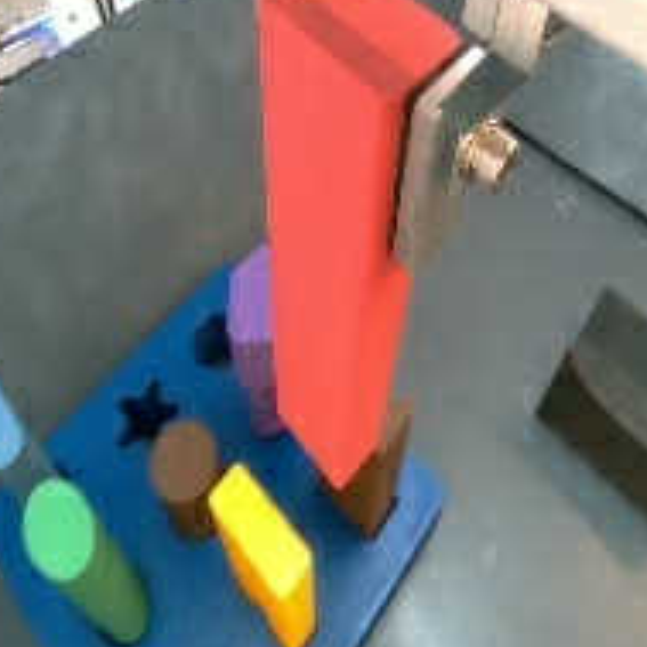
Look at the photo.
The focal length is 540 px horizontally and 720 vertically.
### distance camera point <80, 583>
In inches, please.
Around 10.1 in.

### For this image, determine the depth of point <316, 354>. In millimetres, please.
Around 186 mm.

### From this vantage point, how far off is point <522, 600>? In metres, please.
Around 0.390 m.

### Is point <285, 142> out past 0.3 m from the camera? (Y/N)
N.

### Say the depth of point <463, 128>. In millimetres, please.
Around 109 mm.

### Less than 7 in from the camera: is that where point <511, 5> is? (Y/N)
Y.

